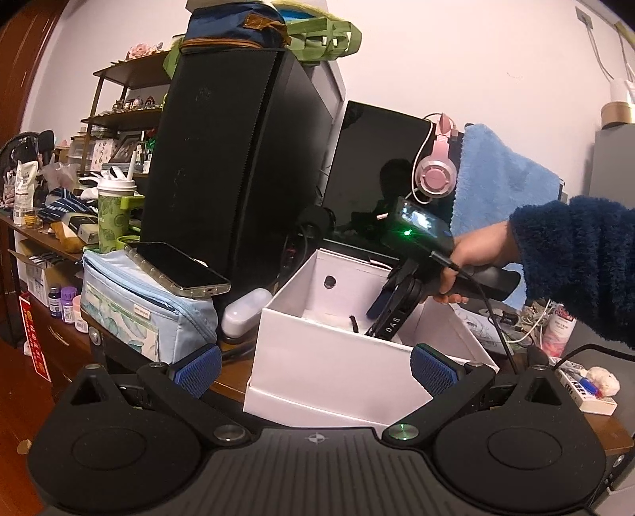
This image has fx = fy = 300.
The camera is separated from the spot at pixel (117, 121) by 72.3 cm.
Comparing the spot at pixel (173, 204) and the spot at pixel (458, 183), the smaller distance from the camera belongs to the spot at pixel (173, 204).
Judging by eye, the spot at pixel (109, 123) is 73.9 cm from the camera.
